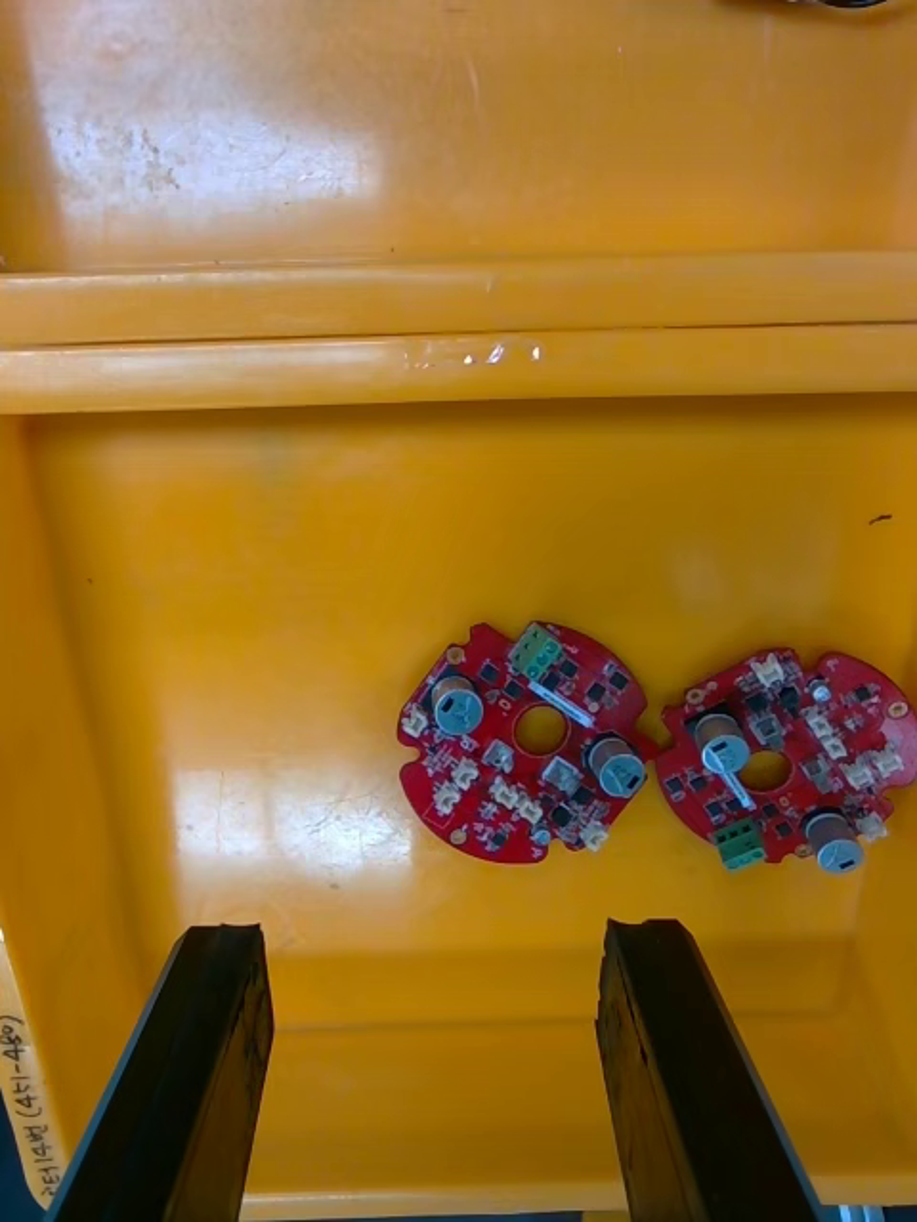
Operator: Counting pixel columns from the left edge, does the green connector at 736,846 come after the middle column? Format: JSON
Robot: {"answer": "yes"}
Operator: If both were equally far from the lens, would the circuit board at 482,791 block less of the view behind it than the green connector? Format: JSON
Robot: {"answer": "no"}
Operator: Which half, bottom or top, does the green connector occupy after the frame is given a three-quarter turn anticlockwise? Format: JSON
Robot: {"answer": "bottom"}
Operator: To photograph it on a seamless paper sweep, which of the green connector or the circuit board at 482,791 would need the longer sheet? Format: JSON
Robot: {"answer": "the circuit board"}
